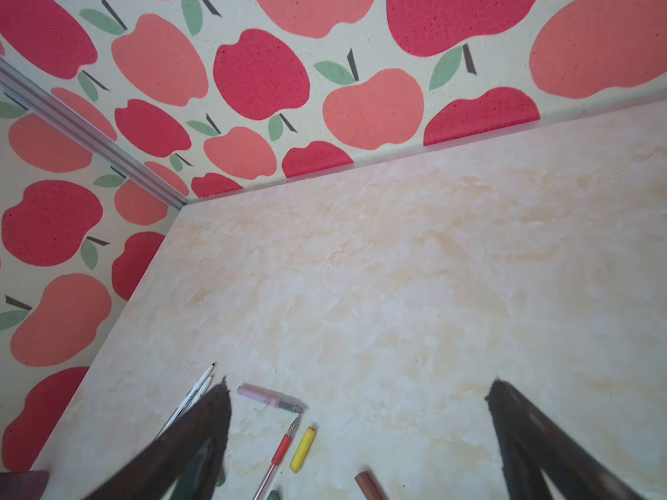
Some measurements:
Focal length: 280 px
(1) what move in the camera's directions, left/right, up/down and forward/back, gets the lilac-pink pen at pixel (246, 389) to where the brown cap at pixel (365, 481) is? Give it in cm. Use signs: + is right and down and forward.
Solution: +16.8, +2.7, -11.7
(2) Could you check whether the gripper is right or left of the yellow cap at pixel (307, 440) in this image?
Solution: right
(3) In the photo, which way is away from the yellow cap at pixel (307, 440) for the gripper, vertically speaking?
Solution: up
